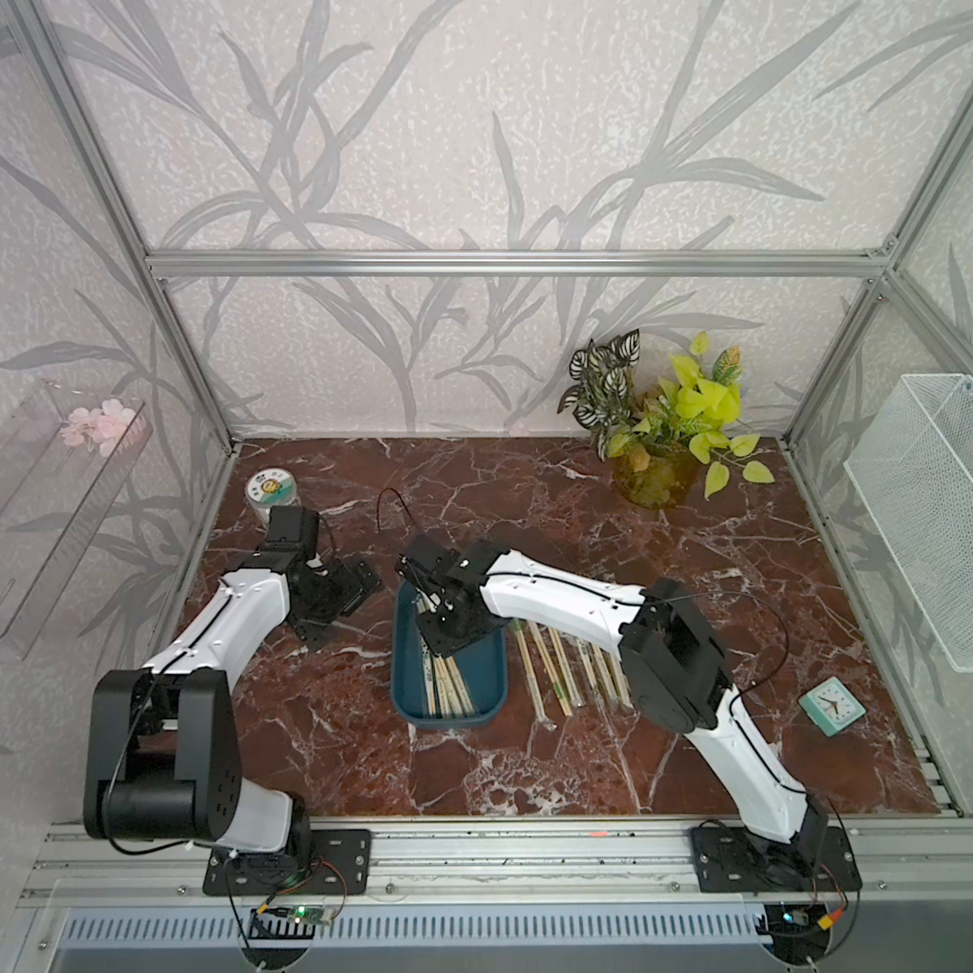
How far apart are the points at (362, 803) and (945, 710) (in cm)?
84.9
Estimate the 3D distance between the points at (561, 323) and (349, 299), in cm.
37.8
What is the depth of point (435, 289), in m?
1.023
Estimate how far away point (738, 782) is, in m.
0.617
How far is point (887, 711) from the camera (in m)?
0.877
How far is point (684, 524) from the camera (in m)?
1.096
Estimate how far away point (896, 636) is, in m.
0.986
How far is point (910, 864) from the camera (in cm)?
75.8
